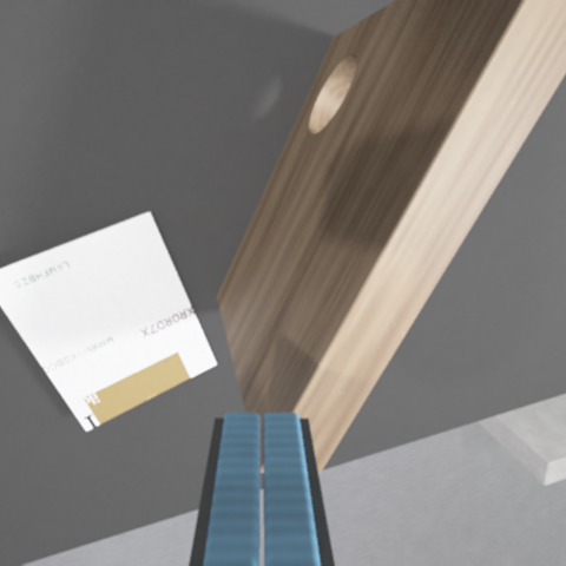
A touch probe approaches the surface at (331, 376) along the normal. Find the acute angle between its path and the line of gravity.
0 deg

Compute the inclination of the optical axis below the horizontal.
64 deg

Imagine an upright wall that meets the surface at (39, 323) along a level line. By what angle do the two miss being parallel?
79 deg

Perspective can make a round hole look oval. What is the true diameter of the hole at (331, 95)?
41 mm

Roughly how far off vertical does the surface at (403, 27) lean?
0 deg

